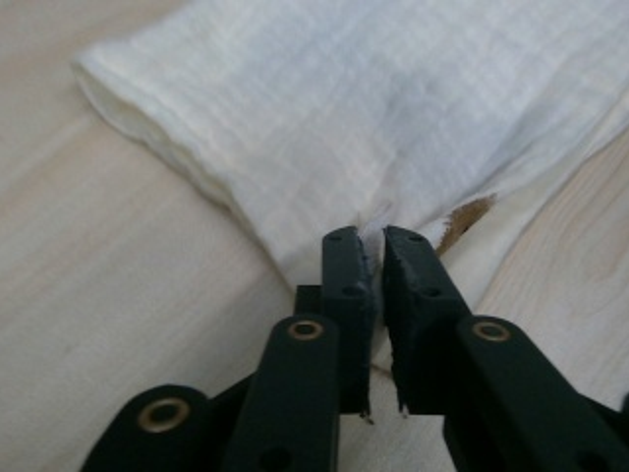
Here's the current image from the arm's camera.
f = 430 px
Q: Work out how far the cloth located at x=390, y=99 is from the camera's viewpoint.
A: The cloth located at x=390, y=99 sits about 15.3 centimetres away.
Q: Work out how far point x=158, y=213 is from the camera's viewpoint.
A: Point x=158, y=213 sits about 13.3 centimetres away.
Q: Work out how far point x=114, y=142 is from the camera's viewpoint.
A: Point x=114, y=142 sits about 14.1 centimetres away.
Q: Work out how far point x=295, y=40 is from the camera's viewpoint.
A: Point x=295, y=40 sits about 16.1 centimetres away.
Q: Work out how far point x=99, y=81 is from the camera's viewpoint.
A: Point x=99, y=81 sits about 14.6 centimetres away.
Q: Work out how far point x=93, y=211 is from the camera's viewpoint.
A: Point x=93, y=211 sits about 13.2 centimetres away.
